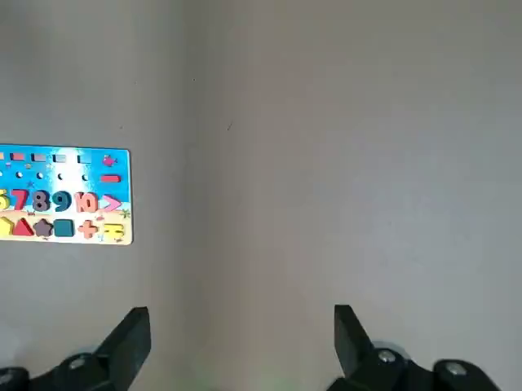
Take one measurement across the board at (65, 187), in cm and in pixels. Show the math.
Real size ≈ 17.8 cm
Edge pixels: (64, 242), (67, 147)
Size in the image = √((67 − 64)² + (242 − 147)²) = 95 px
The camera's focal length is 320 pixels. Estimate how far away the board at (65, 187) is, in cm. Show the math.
Depth = focal length × real size / size in the image = 320 × 17.8 / 95 = 60.0 cm
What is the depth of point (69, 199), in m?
0.58
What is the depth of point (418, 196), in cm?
57.0
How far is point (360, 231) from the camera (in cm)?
58.3
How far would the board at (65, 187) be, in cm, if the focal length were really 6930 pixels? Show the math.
Depth = focal length × real size / size in the image = 6930 × 17.8 / 95 = 1298.5 cm
